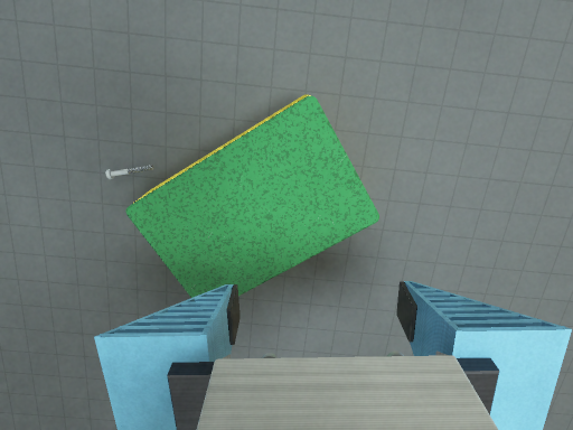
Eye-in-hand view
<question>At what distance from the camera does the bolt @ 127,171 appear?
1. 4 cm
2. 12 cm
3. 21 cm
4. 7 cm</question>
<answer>3</answer>
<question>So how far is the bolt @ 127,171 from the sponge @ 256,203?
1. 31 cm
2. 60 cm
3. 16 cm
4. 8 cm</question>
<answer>4</answer>
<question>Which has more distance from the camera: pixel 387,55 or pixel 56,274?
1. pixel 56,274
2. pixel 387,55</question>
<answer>1</answer>
